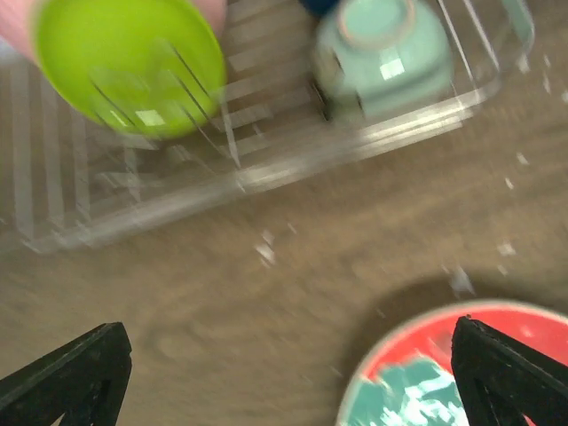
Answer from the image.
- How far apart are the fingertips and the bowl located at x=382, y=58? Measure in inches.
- 8.5 inches.
